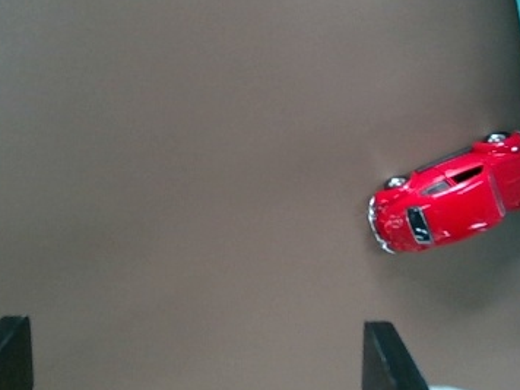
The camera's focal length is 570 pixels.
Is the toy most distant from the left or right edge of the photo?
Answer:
Left
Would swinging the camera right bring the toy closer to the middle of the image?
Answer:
Yes
